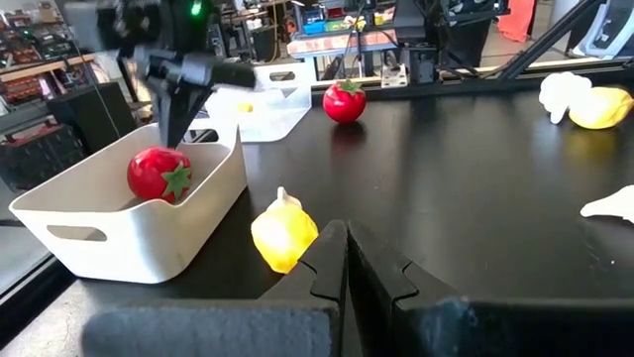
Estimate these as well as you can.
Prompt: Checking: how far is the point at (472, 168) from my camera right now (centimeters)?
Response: 36.2 cm.

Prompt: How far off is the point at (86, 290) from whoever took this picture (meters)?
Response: 0.280 m.

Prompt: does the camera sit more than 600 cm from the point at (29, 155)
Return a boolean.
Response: False

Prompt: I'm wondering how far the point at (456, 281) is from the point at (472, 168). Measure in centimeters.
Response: 17.1 cm.

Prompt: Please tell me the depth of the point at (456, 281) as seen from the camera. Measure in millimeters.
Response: 234 mm.

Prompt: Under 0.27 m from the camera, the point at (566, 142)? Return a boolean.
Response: False

